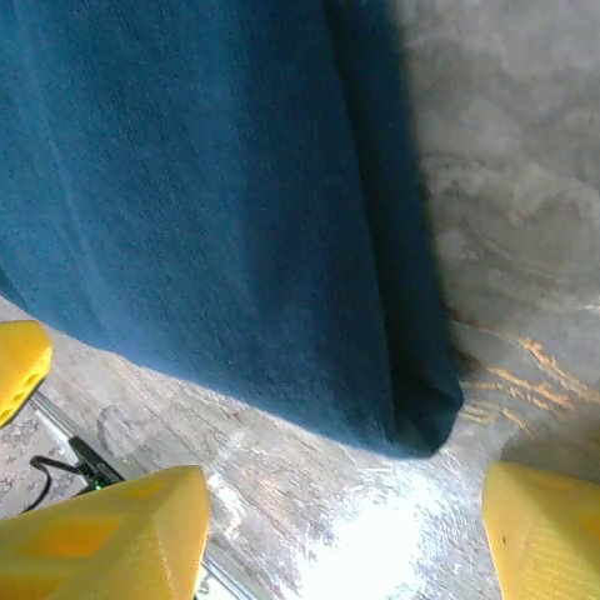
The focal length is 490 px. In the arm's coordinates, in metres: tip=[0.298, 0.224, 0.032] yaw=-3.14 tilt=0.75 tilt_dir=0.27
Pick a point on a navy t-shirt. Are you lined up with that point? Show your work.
Navy t-shirt: at (189, 188)
Going straight down, the gripper lands at: (404, 425)
Gap right in the image ≈ -0.041 m
Gap up in the image ≈ 0.048 m
Image right, in the arm's axes = (cos(yaw), sin(yaw)) = (cos(-3.14), sin(-3.14)) = (-1.000, -0.002)
Image up, in the arm's axes = (-sin(yaw), cos(yaw)) = (0.002, -1.000)
Move = gap right * image right + gap up * image up = -0.041 * (-1.000, -0.002) + 0.048 * (0.002, -1.000) = (0.041, -0.048) m
New position = tip + move = (0.298, 0.224) + (0.041, -0.048) = (0.339, 0.176) m
Length of the move = sqrt(0.041^2 + (-0.048)^2) = 0.063 m
Lined up (within 0.02 m)? 0.063 >= 0.02, so no
